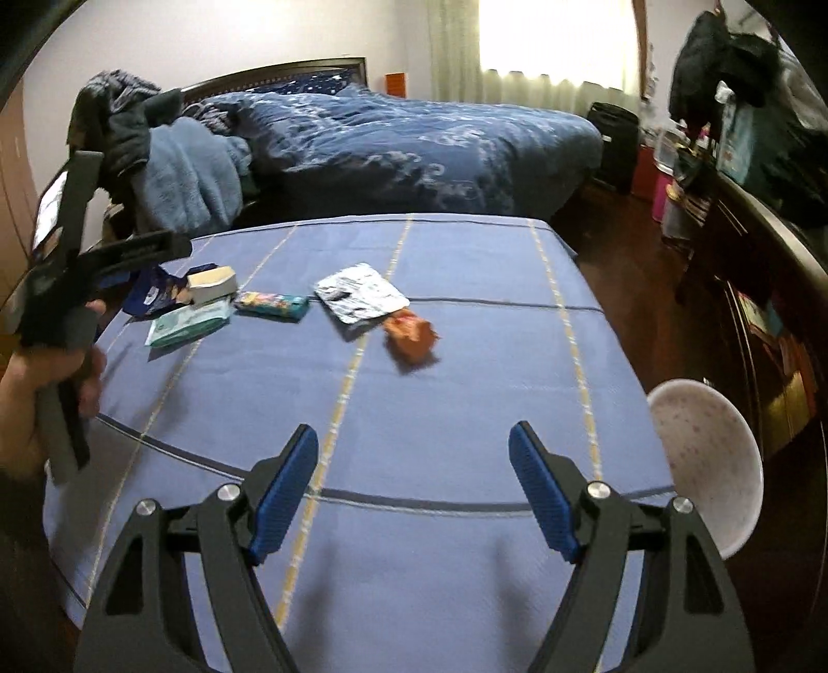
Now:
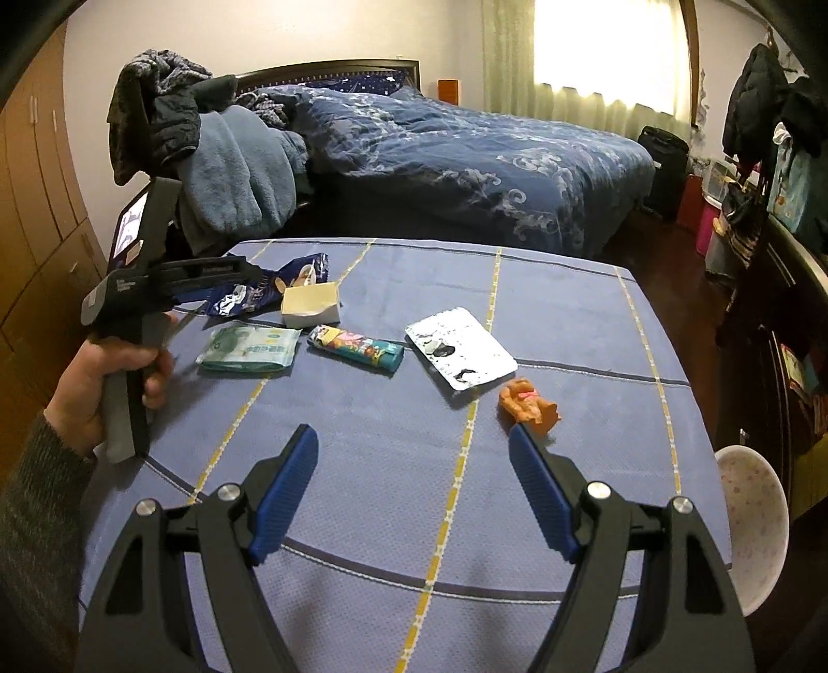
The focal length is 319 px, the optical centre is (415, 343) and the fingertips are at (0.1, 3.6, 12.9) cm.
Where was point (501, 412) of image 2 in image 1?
[388, 340]
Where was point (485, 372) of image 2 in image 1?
[376, 309]
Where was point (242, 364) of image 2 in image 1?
[187, 328]
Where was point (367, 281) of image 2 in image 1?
[290, 254]
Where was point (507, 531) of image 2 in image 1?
[390, 440]
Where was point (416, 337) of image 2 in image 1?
[320, 289]
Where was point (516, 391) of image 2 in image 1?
[397, 317]
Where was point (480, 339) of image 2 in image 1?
[377, 285]
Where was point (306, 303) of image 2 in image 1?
[214, 277]
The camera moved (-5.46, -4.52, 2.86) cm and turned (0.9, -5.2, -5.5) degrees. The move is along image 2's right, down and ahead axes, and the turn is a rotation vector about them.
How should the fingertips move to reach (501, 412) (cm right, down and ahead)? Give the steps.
Same point in image 1: (388, 340)
Lens distortion: small
Without the rotation = (388, 340) rotated by (-0.9, 5.2, 5.5) degrees = (417, 344)
Disparity in x = 417 - 501 = -84 px
Pixels from centre = 417 - 415 = 2 px
Depth = (focal length * move right - pixels from centre * move ahead) / disparity = (319 * (-5.46) - 2 * 2.86) / (-84) = (-1741.74 - 5.72) / (-84) = -1747.46 / (-84) = 20.8 cm
Right of the camera ≈ 5.8 cm
Down from the camera ≈ 4.7 cm
Offset = (right, down, depth) - fingertips = (5.8, 4.7, 20.8) - (0.1, 3.6, 12.9) = (5.7, 1.1, 7.9) cm
Between the fingers? no
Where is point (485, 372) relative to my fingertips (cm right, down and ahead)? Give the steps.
Same point in image 1: (376, 309)
Lens distortion: small
Without the rotation = (376, 309) rotated by (-0.9, 5.2, 5.5) degrees = (408, 312)
Disparity in x = 408 - 485 = -77 px
Pixels from centre = 408 - 415 = -7 px
Depth = (focal length * move right - pixels from centre * move ahead) / disparity = (319 * (-5.46) - (-7) * 2.86) / (-77) = (-1741.74 - (-20.02)) / (-77) = -1721.72 / (-77) = 22.4 cm
Right of the camera = (x - centre x) * depth / focal length = (485 - 415) * 22.4 / 319 = 4.9 cm
Down from the camera = (y - centre y) * depth / focal length = (372 - 343) * 22.4 / 319 = 2.0 cm
Offset = (right, down, depth) - fingertips = (4.9, 2.0, 22.4) - (0.1, 3.6, 12.9) = (4.8, -1.6, 9.5) cm
Between the fingers? no
